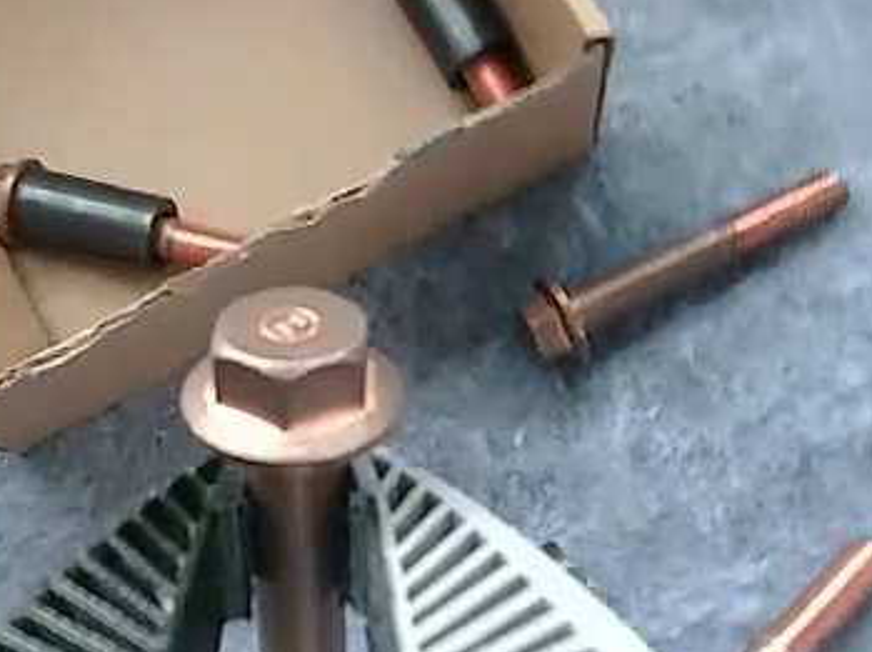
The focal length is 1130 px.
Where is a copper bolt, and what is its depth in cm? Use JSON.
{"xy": [563, 318], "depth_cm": 23.1}
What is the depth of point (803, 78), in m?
0.251
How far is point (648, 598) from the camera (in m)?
0.229
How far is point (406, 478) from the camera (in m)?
0.119
